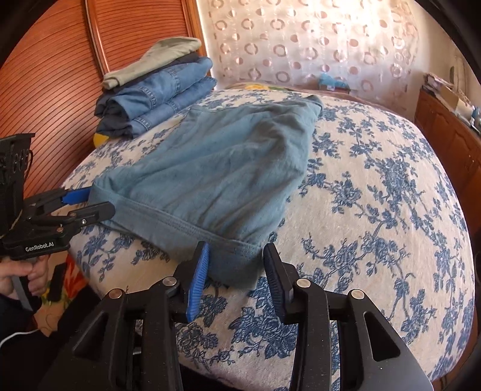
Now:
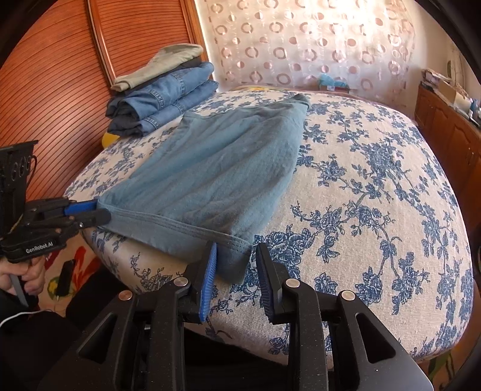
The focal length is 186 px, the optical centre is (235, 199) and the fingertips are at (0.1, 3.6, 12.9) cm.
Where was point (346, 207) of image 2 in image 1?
[362, 240]
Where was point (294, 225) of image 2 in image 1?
[305, 264]
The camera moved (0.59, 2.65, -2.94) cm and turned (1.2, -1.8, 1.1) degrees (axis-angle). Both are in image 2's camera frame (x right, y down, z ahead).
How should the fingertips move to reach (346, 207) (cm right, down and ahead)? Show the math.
In image 1: (362, 240)
Lens distortion: too large to triangulate
Estimated depth ≈ 14.7 cm
Right of the camera ≈ 10.1 cm
Down from the camera ≈ 0.7 cm
Offset = (right, down, depth) - fingertips = (10.1, 0.7, 14.7) - (0.1, 3.6, 12.9) = (10.0, -2.9, 1.8) cm
Between the fingers? no
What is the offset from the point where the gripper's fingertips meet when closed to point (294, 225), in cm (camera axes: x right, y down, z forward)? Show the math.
In image 1: (305, 264)
Lens distortion: too large to triangulate
Estimated depth ≈ 14.6 cm
Right of the camera ≈ 4.8 cm
Down from the camera ≈ 2.1 cm
Offset = (right, down, depth) - fingertips = (4.8, 2.1, 14.6) - (0.1, 3.6, 12.9) = (4.7, -1.5, 1.7) cm
Between the fingers? no
